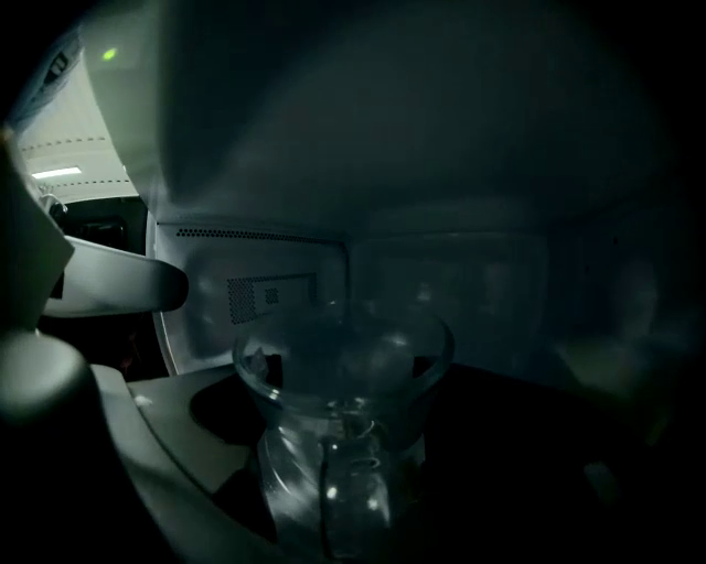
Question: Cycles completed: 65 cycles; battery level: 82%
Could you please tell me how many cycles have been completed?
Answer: 65 cycles have been completed.

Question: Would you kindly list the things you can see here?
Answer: Clear rounded container, perforated wall panels, pale gripper parts, ceiling light

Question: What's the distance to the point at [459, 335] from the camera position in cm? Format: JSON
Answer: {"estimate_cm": 19.4}

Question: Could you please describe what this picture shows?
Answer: A dim wrist-camera view shows a clear, wide-rimmed container inside what looks like a microwave, with pale gripper parts at the left and a lit ceiling beyond.

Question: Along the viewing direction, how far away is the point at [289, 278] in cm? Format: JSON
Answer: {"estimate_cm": 22.8}

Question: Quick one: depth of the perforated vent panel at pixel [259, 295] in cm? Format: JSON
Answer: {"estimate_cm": 19.5}

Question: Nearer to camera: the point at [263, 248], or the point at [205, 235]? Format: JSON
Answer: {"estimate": "point at [205, 235]"}

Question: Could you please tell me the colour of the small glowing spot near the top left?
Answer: Bright green

